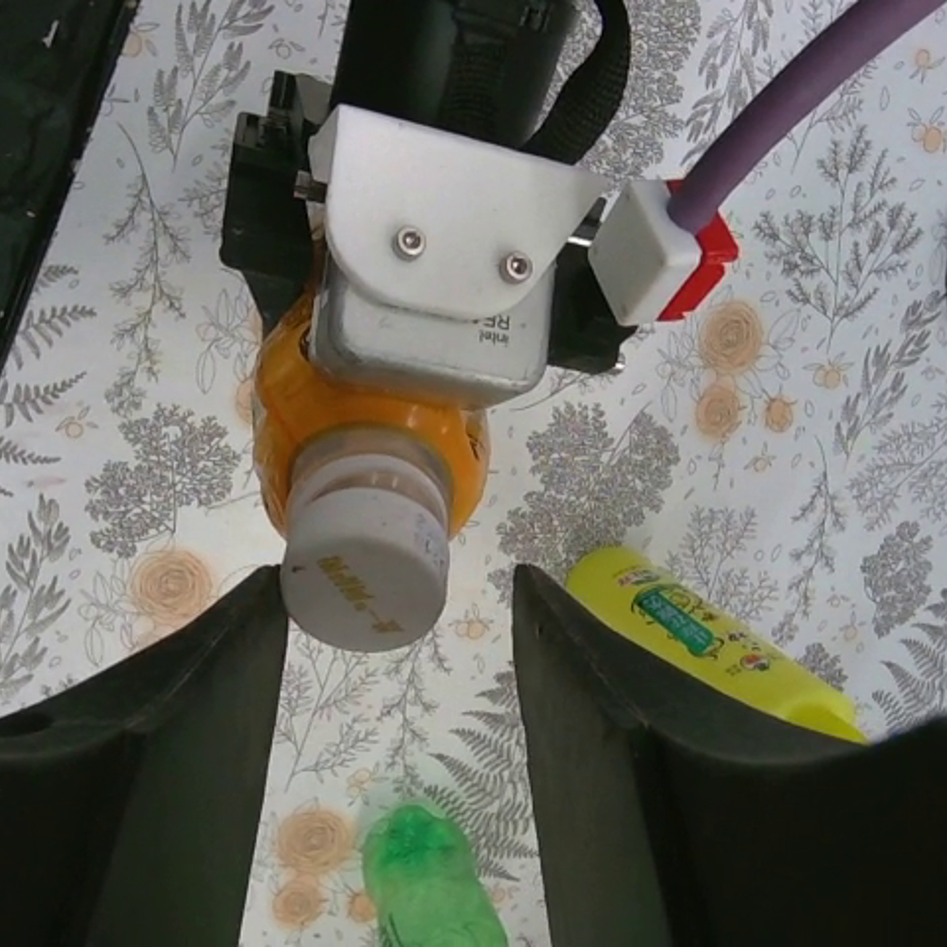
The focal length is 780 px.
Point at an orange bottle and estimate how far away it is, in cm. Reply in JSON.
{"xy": [373, 474], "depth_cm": 14.1}
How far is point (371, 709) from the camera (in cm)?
43.0
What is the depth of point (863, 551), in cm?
47.3
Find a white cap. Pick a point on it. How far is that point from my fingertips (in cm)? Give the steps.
Where the fingertips would meet: at (399, 582), depth ~ 14.9 cm
White cap: at (369, 551), depth ~ 13.1 cm
Ahead = object depth - fingertip depth = 13.1 - 14.9 = -1.8 cm
Right of the fingertips ~ -0.5 cm
Down from the fingertips ~ -0.7 cm
Total distance = sqrt(ahead**2 + right**2 + down**2) = sqrt((-1.8)**2 + (-0.5)**2 + (-0.7)**2) = 2.0 cm
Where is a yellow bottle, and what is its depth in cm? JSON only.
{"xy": [628, 592], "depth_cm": 38.3}
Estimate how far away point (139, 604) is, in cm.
39.1
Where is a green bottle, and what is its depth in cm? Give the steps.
Position in the image: (421, 878)
Opposite edges: (370, 897), (477, 869)
Span in pixels = sqrt((477 - 370)**2 + (897 - 869)**2) = 111 px
Physical span ~ 5.8 cm
Depth = focal length * physical span / span in pixels = 780 * 5.8 / 111 = 40.8 cm
